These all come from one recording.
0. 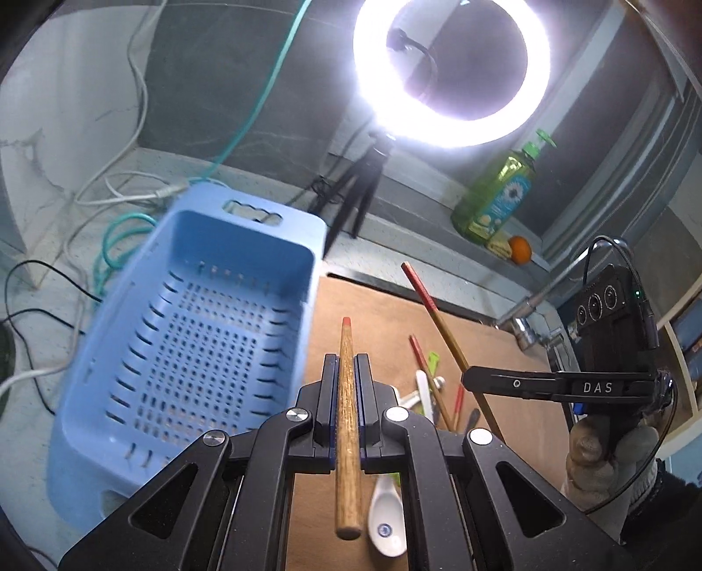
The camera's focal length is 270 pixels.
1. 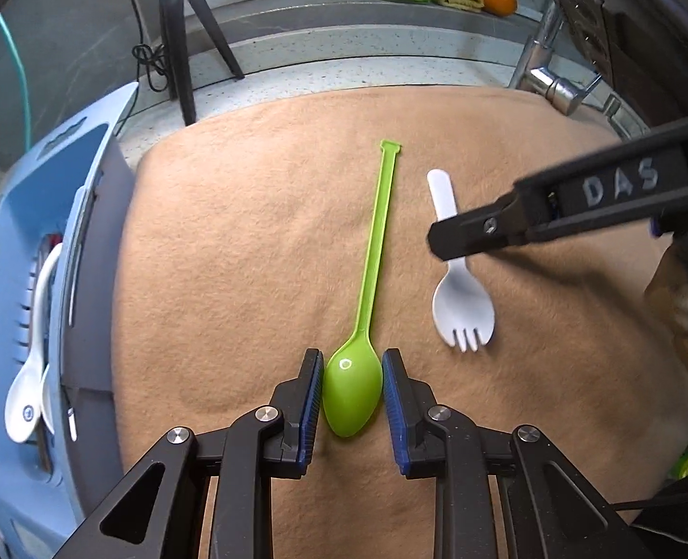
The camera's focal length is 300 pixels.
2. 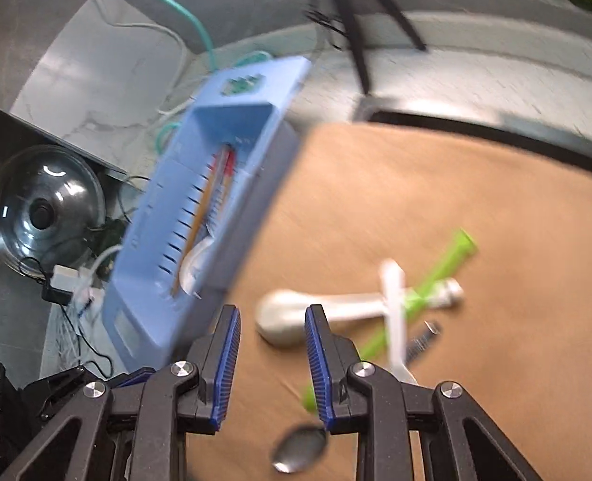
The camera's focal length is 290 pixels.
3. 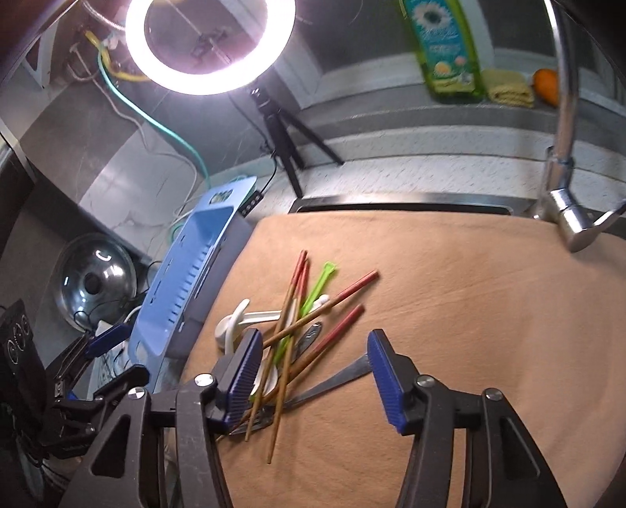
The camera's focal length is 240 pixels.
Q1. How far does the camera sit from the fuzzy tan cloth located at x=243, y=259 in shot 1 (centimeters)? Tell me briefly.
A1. Depth: 14.8 centimeters.

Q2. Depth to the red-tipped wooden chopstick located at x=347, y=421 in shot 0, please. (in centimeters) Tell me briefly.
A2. 7.9 centimeters, roughly.

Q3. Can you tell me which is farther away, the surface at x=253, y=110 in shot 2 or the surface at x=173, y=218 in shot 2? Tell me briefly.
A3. The surface at x=173, y=218 in shot 2, I'd say.

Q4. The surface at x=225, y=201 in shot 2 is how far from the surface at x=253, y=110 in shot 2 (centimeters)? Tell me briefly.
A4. I get 11.8 centimeters.

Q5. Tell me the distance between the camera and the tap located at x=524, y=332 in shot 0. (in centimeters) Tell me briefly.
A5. Roughly 44.3 centimeters.

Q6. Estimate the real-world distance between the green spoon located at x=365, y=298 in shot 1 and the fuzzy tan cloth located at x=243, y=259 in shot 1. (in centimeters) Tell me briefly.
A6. Best guess: 6.6 centimeters.

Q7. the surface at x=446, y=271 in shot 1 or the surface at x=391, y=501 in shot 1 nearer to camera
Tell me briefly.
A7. The surface at x=391, y=501 in shot 1 is closer.

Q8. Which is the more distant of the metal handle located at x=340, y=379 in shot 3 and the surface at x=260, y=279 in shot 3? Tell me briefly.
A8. I'd go with the surface at x=260, y=279 in shot 3.

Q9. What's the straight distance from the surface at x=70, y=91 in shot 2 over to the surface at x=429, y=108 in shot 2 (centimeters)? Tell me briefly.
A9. It's about 55.0 centimeters.

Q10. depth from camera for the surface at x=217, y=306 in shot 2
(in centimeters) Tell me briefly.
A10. 27.9 centimeters.

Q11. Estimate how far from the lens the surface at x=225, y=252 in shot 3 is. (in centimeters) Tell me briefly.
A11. That's 35.2 centimeters.

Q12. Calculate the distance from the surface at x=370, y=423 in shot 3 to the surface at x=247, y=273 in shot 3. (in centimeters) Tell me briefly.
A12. Around 24.8 centimeters, point to point.

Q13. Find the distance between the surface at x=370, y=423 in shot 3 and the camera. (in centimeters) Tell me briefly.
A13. The surface at x=370, y=423 in shot 3 sits about 17.0 centimeters away.

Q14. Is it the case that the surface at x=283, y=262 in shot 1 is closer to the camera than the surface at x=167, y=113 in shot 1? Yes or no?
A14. Yes.

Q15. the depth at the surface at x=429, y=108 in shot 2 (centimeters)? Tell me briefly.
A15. Depth: 26.7 centimeters.

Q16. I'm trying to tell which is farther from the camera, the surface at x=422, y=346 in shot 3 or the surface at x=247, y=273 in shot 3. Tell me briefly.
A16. The surface at x=247, y=273 in shot 3, it's more distant.

